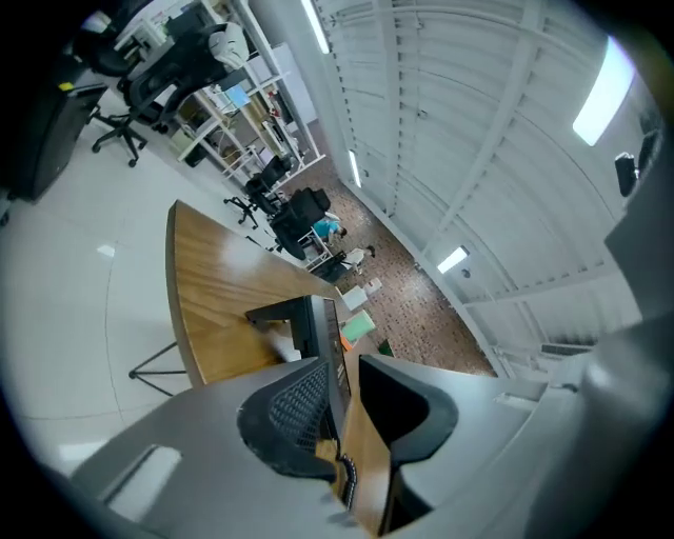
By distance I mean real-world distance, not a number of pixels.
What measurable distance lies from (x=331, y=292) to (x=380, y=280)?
3.021 meters

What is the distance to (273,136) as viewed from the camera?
2184 mm

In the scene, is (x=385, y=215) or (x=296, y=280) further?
(x=385, y=215)

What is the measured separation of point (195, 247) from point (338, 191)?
16.968ft

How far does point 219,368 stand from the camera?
0.115m

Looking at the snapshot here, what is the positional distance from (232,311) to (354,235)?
4123 millimetres

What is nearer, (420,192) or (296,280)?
(296,280)

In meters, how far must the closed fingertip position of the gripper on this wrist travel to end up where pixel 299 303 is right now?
0.090

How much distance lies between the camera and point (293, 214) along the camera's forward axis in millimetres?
1526

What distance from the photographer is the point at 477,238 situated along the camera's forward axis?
1967 mm

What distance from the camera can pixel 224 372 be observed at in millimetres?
117

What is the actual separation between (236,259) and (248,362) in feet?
0.601

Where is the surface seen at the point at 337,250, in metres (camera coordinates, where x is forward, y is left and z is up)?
(4.116, 0.022, 0.551)

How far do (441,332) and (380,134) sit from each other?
4.228 meters

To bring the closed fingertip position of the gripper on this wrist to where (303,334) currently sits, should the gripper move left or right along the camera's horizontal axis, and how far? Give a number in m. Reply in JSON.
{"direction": "left", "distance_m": 0.047}

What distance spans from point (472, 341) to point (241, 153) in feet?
20.114

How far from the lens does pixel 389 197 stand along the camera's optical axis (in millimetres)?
3486

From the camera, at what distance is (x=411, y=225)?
3673 millimetres

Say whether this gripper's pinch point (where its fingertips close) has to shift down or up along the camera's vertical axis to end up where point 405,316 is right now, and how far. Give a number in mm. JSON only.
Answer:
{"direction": "down", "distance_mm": 961}

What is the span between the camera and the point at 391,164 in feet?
8.463

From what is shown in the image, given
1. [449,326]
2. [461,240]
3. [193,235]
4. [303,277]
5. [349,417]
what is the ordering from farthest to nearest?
[449,326] > [461,240] > [303,277] > [349,417] > [193,235]

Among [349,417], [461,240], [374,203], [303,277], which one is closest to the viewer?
[349,417]

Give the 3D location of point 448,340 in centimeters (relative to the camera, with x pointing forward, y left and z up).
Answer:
(296.0, -243.2, -154.5)

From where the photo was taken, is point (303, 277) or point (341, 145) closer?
point (303, 277)

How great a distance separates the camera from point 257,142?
2913 mm

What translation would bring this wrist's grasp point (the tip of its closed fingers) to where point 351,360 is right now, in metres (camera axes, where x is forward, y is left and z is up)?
(0.325, -0.030, -0.213)

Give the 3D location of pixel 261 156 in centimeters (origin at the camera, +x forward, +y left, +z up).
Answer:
(224.7, 132.6, 199.2)
